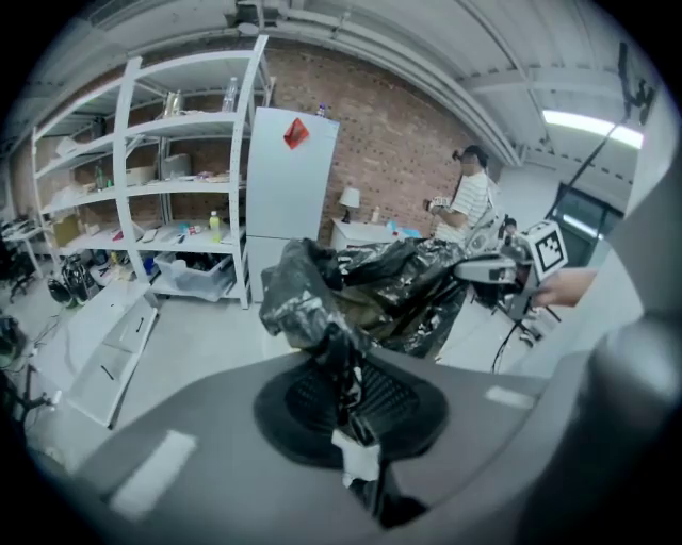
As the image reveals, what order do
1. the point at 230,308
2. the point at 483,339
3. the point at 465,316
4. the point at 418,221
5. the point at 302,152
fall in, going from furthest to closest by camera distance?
1. the point at 418,221
2. the point at 465,316
3. the point at 483,339
4. the point at 230,308
5. the point at 302,152

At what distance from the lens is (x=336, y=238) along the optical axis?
1682mm

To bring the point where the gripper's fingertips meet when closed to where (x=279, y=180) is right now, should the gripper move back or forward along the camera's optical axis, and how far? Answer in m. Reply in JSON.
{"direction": "forward", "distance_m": 0.835}

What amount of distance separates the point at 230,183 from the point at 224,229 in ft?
1.821

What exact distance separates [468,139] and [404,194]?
1.556 metres

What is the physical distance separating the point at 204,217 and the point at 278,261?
1077 millimetres

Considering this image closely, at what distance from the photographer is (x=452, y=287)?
250 mm

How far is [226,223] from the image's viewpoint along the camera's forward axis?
4.313 ft

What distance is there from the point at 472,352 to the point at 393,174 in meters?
2.278

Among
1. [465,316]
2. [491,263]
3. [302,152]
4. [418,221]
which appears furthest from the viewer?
[418,221]

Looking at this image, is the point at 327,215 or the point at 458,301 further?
the point at 327,215

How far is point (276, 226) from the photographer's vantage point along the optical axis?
1101 millimetres

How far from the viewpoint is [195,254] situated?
110.7cm

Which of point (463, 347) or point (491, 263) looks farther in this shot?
point (463, 347)

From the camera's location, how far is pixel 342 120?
1.304 m

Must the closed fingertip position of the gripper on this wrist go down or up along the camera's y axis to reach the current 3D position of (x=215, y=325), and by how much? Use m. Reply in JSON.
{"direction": "down", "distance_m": 0.438}

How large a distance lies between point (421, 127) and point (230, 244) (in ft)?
8.037

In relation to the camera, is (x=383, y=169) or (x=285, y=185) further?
(x=383, y=169)

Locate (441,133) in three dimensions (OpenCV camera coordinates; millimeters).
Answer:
(1346, -1821, 1613)

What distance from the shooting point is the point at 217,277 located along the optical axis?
3.528ft

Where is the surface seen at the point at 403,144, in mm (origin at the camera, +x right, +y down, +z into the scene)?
(725, -1477, 1596)

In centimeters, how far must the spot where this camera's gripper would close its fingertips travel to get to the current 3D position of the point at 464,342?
209.5

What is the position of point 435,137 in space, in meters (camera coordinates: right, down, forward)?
(1.232, -1.726, 1.632)

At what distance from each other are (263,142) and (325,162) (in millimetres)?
418

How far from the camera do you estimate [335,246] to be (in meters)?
1.734

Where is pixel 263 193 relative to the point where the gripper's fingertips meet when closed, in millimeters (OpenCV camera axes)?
(-534, -543, 845)

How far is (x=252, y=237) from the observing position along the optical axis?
1.083m
